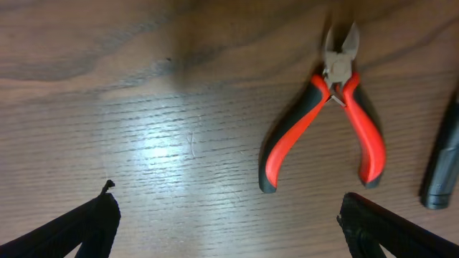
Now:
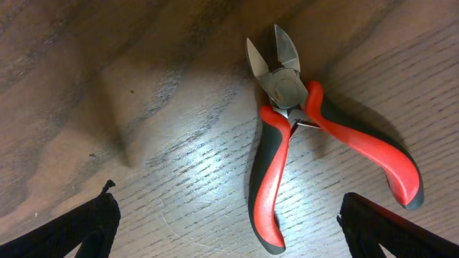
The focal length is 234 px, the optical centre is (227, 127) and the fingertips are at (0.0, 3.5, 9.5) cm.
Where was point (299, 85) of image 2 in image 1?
[348, 70]
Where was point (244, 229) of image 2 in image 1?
[249, 169]
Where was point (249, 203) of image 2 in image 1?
[264, 150]
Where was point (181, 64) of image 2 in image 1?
[278, 20]
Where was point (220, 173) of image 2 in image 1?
[255, 115]
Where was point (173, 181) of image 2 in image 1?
[216, 108]
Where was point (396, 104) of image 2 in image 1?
[390, 112]
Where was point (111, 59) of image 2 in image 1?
out of view
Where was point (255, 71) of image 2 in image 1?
[326, 47]
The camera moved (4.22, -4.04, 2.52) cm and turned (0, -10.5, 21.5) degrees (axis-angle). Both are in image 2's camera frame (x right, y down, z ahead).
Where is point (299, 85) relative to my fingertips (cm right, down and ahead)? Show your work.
In image 1: (348, 70)
Lens distortion: small
Corrected for the turn = (348, 70) rotated by (0, 10.5, -21.5) degrees = (373, 10)
Disparity in y = 10 - 85 = -75 px
Pixels from centre = 10 - 127 = -117 px
Depth = (focal length * move down - pixels from centre * move ahead) / disparity = (234 * (-4.04) - (-117) * 2.52) / (-75) = (-945.36 - (-294.84)) / (-75) = -650.52 / (-75) = 8.7 cm
Right of the camera = (x - centre x) * depth / focal length = (299 - 227) * 8.7 / 234 = 2.7 cm
Down from the camera = (y - centre y) * depth / focal length = (85 - 127) * 8.7 / 234 = -1.6 cm
From the fingertips = (right, down, depth) - fingertips = (2.7, -1.6, 8.7) - (0.0, 3.5, 9.5) = (2.7, -5.1, -0.8) cm
Between the fingers? no
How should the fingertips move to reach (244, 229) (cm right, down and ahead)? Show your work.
In image 1: (249, 169)
Lens distortion: small
Corrected for the turn = (249, 169) rotated by (0, 10.5, -21.5) degrees = (307, 151)
Disparity in y = 151 - 229 = -78 px
Pixels from centre = 151 - 127 = 24 px
Depth = (focal length * move down - pixels from centre * move ahead) / disparity = (234 * (-4.04) - 24 * 2.52) / (-78) = (-945.36 - 60.48) / (-78) = -1005.84 / (-78) = 12.9 cm
Right of the camera = (x - centre x) * depth / focal length = (244 - 227) * 12.9 / 234 = 0.9 cm
Down from the camera = (y - centre y) * depth / focal length = (229 - 127) * 12.9 / 234 = 5.6 cm
From the fingertips = (right, down, depth) - fingertips = (0.9, 5.6, 12.9) - (0.0, 3.5, 9.5) = (0.9, 2.1, 3.4) cm
Between the fingers? no
